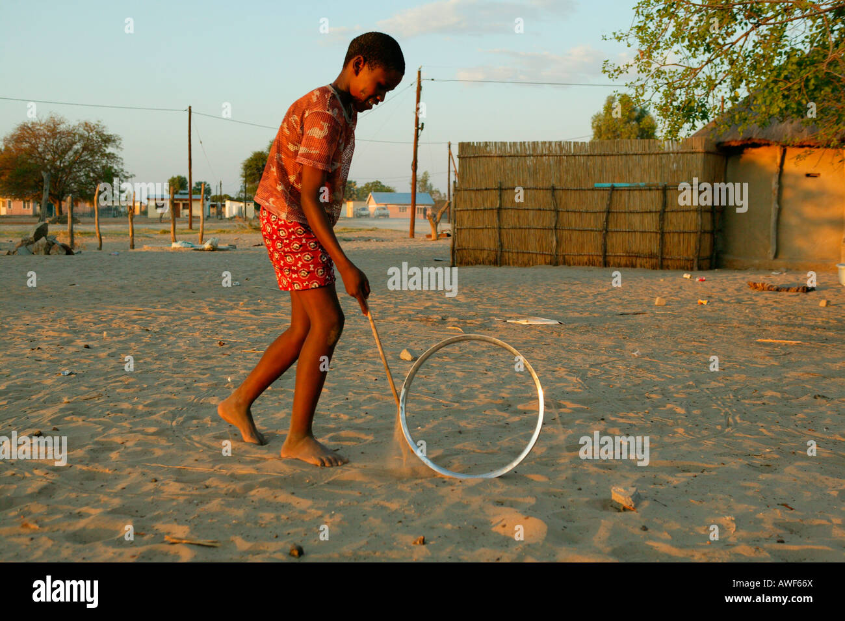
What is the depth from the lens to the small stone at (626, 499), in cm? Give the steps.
Edge pixels: (611, 498), (639, 498)
True size across the view ≈ 11.5 cm
Size in the image = 639 - 611 = 28 px
Focal length ≈ 680 px
Distance = focal length × true size / size in the image = 680 × 11.5 / 28 = 279.3 cm
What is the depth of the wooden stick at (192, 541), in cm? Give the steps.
Edge pixels: (164, 539), (220, 545)
True size across the view ≈ 19.8 cm
Size in the image = √((220 - 164)² + (545 - 539)²) = 56 px
Distance = focal length × true size / size in the image = 680 × 19.8 / 56 = 240.4 cm
